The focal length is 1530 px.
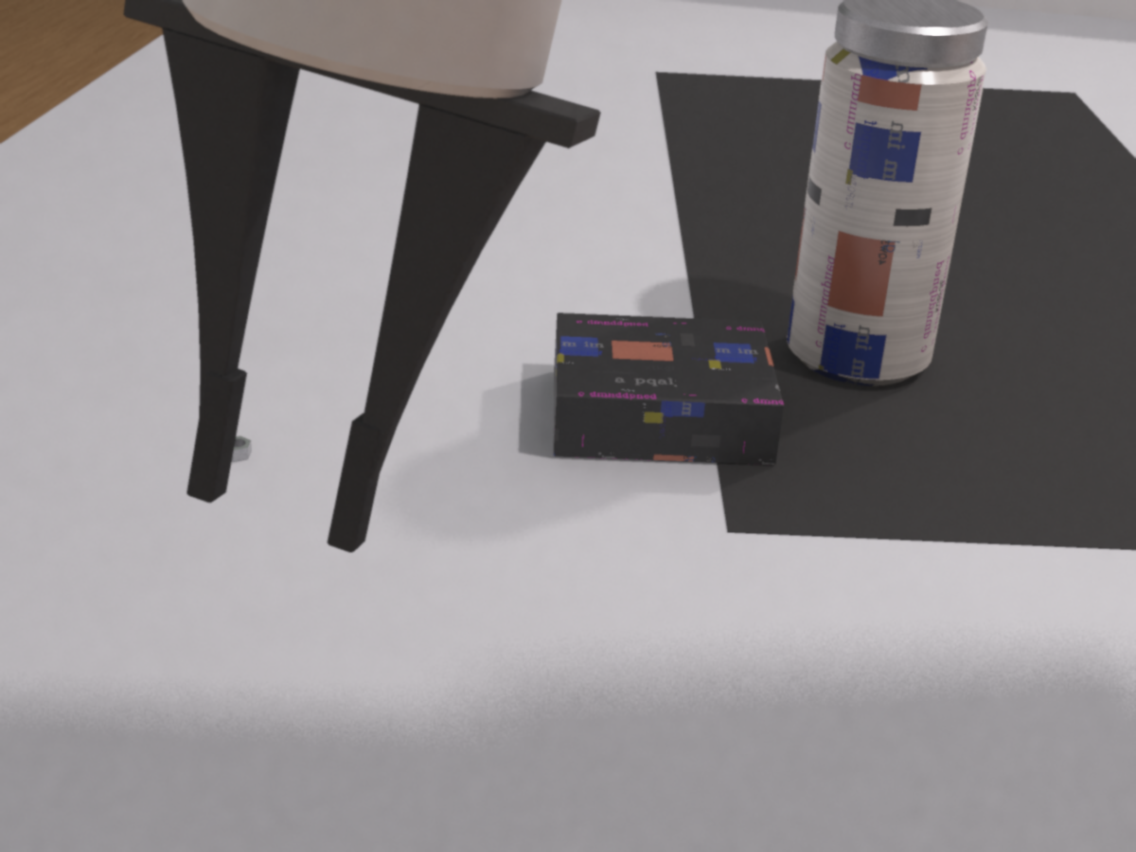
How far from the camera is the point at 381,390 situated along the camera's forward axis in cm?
33.4

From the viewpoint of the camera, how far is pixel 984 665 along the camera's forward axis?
487 millimetres

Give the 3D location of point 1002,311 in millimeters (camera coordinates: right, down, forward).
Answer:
(204, -54, 719)

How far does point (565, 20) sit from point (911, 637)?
73.9 centimetres

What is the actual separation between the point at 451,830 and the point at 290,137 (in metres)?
0.56

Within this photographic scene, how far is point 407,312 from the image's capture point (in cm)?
32.6

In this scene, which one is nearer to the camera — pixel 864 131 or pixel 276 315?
pixel 864 131

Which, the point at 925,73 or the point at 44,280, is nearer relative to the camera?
the point at 925,73

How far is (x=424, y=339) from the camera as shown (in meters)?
0.33

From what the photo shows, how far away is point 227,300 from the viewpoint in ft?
1.10

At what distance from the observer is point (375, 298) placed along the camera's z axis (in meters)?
0.70

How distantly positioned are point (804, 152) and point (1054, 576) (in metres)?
0.43

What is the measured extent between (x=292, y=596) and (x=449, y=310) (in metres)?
0.20

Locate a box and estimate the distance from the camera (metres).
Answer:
(665, 390), 0.577 metres

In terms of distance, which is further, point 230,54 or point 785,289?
point 785,289

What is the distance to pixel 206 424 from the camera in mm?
348

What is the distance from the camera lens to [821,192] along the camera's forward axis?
2.027ft

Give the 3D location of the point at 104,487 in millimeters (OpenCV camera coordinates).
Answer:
(-167, 22, 552)
